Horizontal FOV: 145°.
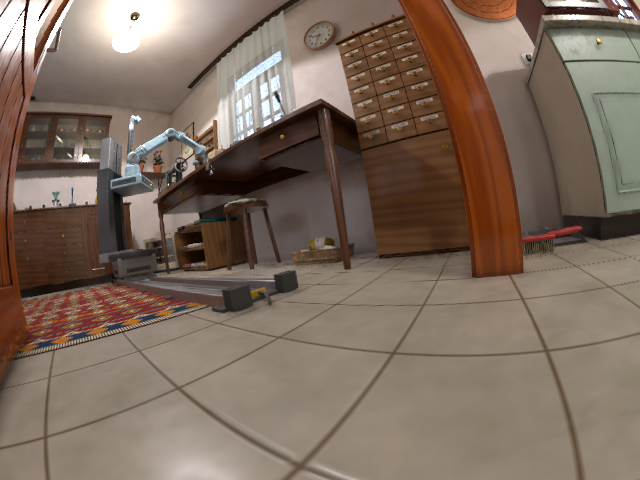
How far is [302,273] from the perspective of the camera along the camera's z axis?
1151mm

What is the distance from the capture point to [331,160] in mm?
1048

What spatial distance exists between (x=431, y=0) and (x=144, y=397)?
113.9 cm

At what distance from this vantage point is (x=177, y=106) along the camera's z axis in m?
2.974

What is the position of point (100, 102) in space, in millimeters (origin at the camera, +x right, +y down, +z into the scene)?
(-2943, -1844, 2105)

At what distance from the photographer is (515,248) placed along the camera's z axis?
490mm

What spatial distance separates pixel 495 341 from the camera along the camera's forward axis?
0.824ft

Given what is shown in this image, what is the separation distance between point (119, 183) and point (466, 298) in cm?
219.0

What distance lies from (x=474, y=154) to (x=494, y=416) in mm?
581

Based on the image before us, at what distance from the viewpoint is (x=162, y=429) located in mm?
166

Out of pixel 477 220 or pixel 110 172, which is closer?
pixel 477 220

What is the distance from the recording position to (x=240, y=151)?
1.402 m

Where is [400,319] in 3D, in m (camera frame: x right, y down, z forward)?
(0.141, 0.139, 0.411)

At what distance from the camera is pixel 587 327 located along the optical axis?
0.589 ft

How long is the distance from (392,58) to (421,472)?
147.7 cm

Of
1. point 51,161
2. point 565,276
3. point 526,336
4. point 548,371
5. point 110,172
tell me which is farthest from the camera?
point 51,161

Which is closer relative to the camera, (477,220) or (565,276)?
(565,276)

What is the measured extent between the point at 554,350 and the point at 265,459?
1.034 ft

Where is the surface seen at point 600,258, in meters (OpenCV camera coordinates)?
(0.754, 0.050, 0.372)

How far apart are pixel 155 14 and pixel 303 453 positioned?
287.9 cm

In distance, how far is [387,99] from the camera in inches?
43.26

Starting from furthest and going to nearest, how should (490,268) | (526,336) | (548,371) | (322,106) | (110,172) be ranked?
(110,172), (322,106), (490,268), (526,336), (548,371)

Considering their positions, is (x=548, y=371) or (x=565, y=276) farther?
(x=565, y=276)
